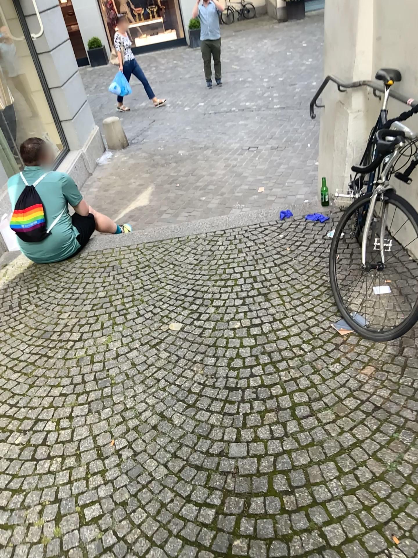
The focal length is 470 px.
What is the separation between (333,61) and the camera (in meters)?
3.40

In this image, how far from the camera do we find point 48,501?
173 cm

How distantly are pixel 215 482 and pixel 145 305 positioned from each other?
130 cm

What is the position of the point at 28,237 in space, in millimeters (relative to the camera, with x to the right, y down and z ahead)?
(-1278, -251, 3311)

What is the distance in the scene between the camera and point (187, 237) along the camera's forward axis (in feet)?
11.6

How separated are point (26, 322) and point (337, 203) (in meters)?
2.26

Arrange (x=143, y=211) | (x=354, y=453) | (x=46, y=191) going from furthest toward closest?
(x=143, y=211)
(x=46, y=191)
(x=354, y=453)

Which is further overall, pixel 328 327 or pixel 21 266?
pixel 21 266

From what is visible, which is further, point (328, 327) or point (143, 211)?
point (143, 211)

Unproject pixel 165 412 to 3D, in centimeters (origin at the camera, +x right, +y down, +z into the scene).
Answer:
(-18, 60, 202)

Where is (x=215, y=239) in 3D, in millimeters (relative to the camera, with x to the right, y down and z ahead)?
(55, -243, 3404)

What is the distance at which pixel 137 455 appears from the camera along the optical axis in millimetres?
1841

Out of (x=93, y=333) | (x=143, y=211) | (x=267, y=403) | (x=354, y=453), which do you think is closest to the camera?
(x=354, y=453)

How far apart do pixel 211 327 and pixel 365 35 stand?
1965 mm

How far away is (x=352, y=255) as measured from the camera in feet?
9.21

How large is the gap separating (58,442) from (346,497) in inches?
45.8

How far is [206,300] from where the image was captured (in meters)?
2.72

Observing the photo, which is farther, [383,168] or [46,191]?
[46,191]

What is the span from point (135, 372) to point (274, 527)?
101 cm

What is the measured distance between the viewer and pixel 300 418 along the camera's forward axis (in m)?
1.86

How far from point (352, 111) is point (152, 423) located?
7.63ft

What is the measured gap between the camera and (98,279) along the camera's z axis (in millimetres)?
3180

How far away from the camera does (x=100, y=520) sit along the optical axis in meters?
1.63
